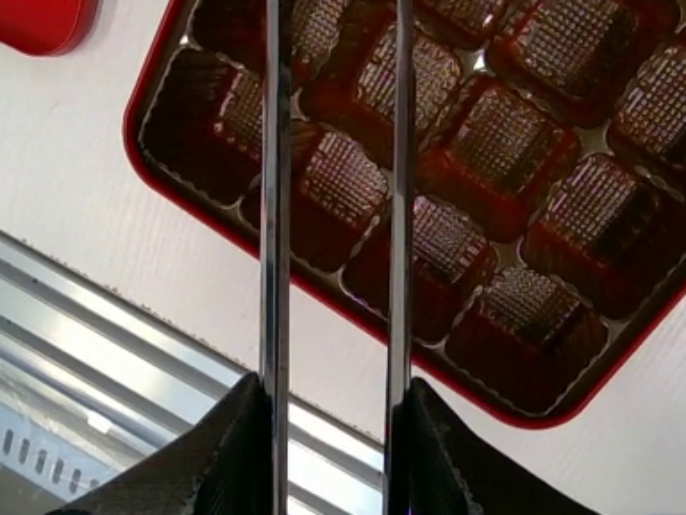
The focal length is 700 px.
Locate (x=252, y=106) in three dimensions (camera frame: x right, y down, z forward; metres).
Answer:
(-0.035, -0.058, 0.278)

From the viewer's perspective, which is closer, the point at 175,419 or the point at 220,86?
the point at 220,86

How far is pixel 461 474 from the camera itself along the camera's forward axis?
0.292 feet

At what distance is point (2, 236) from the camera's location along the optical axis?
341mm

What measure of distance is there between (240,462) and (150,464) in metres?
0.014

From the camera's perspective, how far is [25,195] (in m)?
0.330

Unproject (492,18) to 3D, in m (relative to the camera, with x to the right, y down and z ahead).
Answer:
(0.051, -0.082, 0.246)

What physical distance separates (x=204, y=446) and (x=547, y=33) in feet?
0.652

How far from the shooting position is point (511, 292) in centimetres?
26.7

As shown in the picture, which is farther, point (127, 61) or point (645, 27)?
point (127, 61)

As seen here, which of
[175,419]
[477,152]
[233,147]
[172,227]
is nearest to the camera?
[477,152]

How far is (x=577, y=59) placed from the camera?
0.796 feet

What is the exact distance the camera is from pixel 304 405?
12.57 inches

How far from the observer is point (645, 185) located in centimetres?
24.7

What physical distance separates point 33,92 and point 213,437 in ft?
0.855

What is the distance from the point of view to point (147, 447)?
351 millimetres

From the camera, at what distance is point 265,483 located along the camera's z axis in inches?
4.92

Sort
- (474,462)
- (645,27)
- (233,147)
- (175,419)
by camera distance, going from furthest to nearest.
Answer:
1. (175,419)
2. (233,147)
3. (645,27)
4. (474,462)

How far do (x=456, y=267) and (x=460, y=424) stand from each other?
0.150 metres

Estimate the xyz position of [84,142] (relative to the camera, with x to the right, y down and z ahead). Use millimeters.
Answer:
(-114, -51, 313)

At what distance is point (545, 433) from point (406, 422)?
18.5 cm

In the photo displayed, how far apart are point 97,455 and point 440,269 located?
21.7cm
